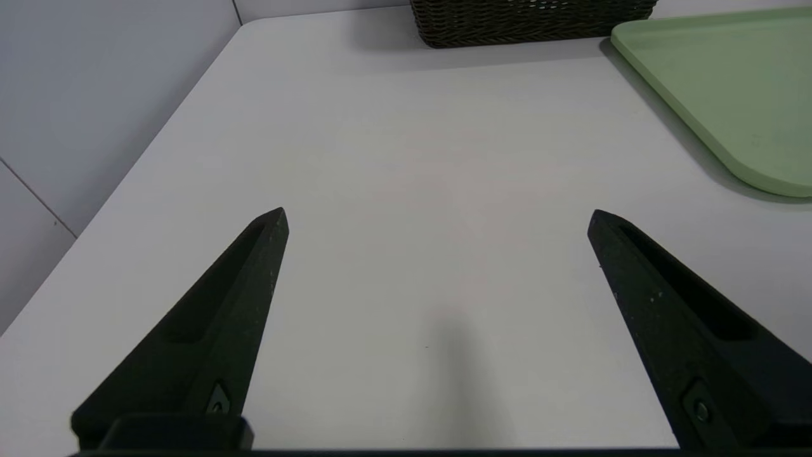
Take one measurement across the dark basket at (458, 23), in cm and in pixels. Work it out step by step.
Physical size ≈ 20.8 cm
Opposite edges: (417, 23), (618, 23)
Apparent size = 618 − 417 = 201 px
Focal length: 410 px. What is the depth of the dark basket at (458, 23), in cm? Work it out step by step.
Distance from the camera = focal length × physical size / apparent size = 410 × 20.8 / 201 = 42.4 cm
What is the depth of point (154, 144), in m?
0.356
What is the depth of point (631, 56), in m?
0.369
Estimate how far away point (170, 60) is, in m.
0.417
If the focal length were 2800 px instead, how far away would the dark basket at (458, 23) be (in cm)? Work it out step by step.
Distance from the camera = focal length × physical size / apparent size = 2800 × 20.8 / 201 = 289.8 cm
